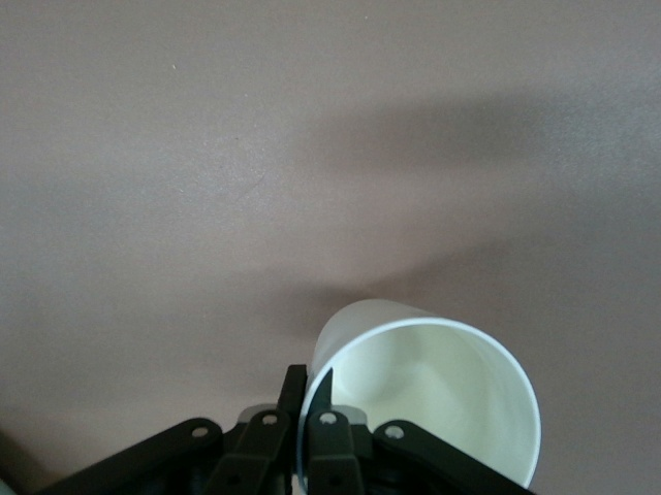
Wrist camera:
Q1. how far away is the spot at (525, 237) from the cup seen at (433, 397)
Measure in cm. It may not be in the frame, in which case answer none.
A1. The cup seen at (433, 397) and the spot at (525, 237) sit about 9.6 centimeters from each other.

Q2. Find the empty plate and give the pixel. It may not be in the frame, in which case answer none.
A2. none

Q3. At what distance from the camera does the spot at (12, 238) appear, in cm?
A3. Seen from the camera, the spot at (12, 238) lies at a depth of 23.1 centimeters.

